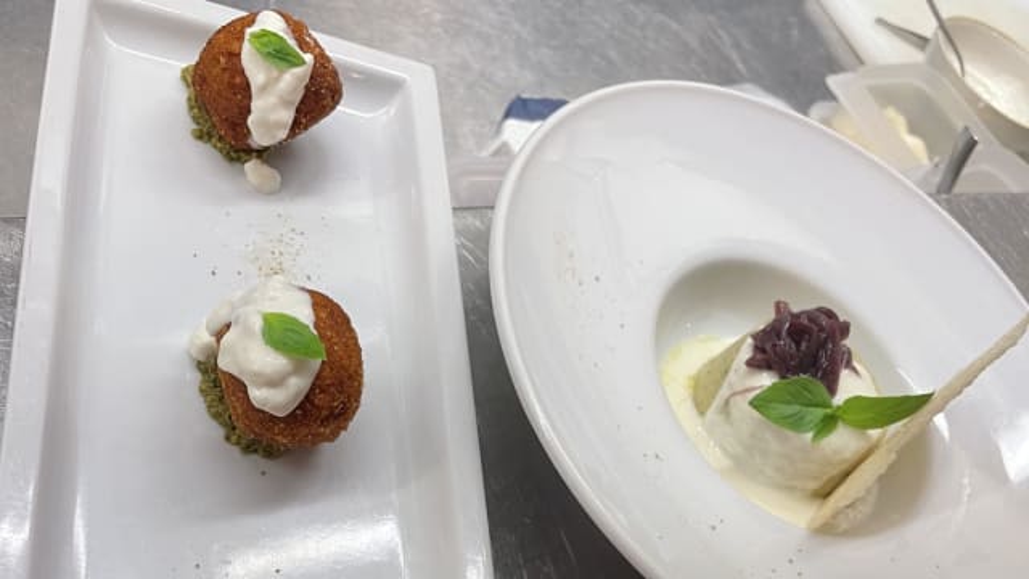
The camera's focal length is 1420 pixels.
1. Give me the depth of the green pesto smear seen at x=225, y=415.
Roughly 47.1 cm from the viewpoint.
